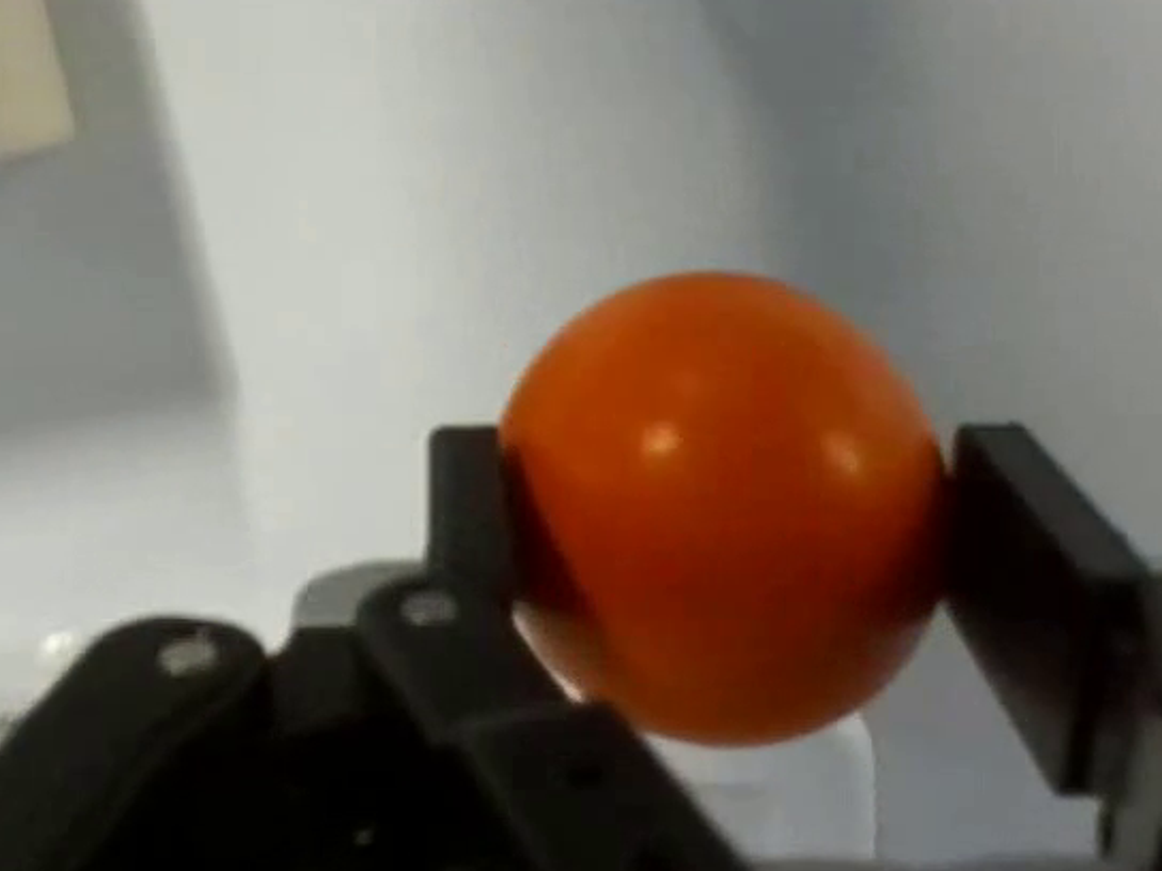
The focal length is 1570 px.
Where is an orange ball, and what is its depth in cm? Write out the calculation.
Pixel: (725, 470)
Opposite edges: (703, 274), (753, 741)
Apparent span = sqrt((753 - 703)^2 + (741 - 274)^2) = 470 px
Actual span ≈ 4.8 cm
Distance from the camera = focal length * actual span / apparent span = 1570 * 4.8 / 470 = 16.0 cm
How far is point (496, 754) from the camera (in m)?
0.099
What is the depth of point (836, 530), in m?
0.151
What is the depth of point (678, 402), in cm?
15.3
